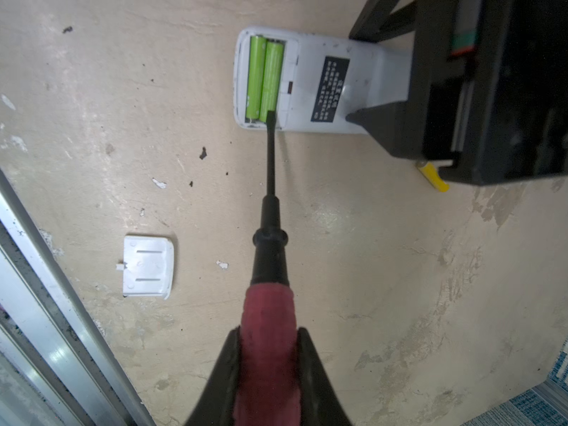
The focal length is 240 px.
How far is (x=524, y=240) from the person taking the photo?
34.3 cm

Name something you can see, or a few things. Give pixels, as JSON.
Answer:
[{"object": "screwdriver", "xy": [269, 258]}]

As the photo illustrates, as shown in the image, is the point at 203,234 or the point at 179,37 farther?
the point at 203,234

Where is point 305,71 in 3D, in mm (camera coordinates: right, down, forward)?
(13, -85, 155)

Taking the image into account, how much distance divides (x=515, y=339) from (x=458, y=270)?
0.262m

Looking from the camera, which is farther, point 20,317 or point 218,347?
point 218,347

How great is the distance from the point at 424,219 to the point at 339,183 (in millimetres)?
115

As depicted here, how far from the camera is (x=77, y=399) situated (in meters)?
0.205

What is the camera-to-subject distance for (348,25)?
0.553 ft

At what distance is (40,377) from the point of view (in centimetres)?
18.6

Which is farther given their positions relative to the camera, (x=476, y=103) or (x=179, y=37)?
(x=179, y=37)

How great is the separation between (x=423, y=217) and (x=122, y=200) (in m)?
0.277

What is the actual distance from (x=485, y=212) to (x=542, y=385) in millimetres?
585

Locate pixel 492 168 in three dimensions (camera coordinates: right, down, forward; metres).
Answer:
(0.068, -0.014, 0.084)

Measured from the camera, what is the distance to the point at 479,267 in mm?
330

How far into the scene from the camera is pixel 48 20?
116mm

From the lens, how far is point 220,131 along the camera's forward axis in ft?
0.539

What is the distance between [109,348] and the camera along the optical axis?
0.640 feet
